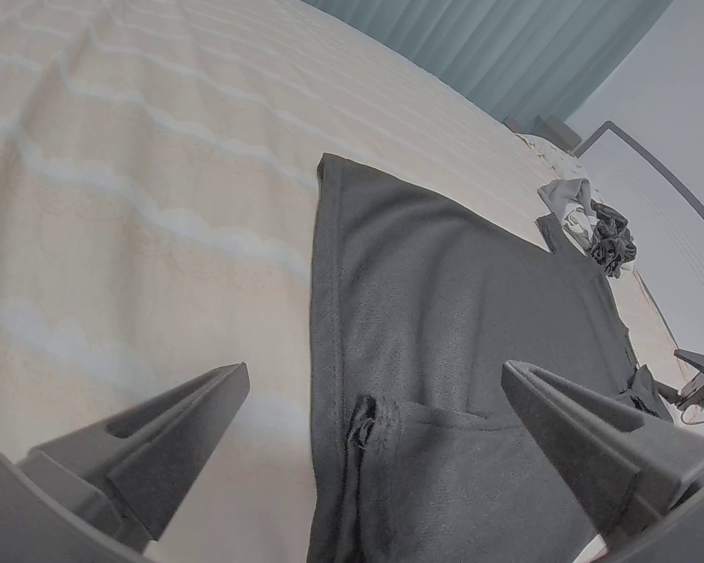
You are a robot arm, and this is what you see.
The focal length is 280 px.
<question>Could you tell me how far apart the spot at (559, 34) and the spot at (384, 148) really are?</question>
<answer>~1.778 m</answer>
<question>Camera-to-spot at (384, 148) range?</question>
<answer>~0.285 m</answer>
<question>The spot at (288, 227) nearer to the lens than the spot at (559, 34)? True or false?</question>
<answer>True</answer>
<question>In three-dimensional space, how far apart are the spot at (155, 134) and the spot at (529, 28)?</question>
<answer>~1.844 m</answer>
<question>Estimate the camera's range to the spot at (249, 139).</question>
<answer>~0.184 m</answer>
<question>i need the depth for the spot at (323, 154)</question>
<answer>~0.204 m</answer>
